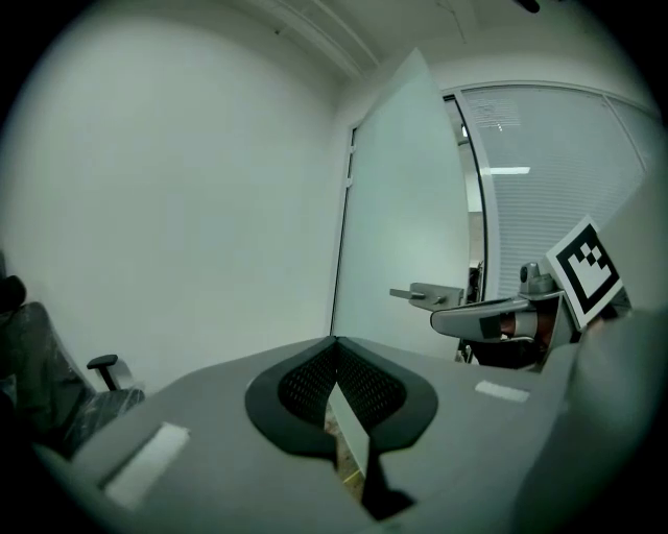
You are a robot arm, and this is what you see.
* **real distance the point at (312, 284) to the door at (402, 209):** 76cm
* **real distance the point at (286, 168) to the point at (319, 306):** 98cm
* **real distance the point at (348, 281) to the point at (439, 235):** 61cm
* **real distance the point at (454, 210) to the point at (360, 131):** 100cm
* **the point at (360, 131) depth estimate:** 106cm
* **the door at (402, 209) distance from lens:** 83cm
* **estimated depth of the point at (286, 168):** 94cm
